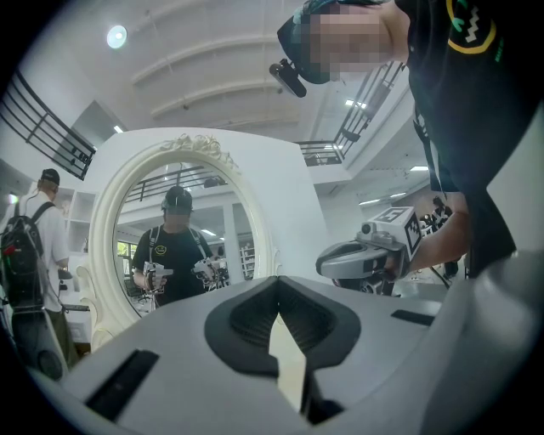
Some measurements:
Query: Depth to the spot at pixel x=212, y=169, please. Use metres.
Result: That's 0.441 m.
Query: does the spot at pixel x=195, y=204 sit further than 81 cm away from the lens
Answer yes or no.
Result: No.
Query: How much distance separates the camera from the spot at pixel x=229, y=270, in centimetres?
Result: About 42.2 cm.
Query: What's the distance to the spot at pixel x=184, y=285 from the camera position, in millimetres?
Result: Close to 302 mm.
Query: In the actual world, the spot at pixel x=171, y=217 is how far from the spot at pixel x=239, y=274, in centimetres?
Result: I get 31.3 cm.
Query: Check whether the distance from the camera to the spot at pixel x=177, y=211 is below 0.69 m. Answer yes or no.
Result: Yes.
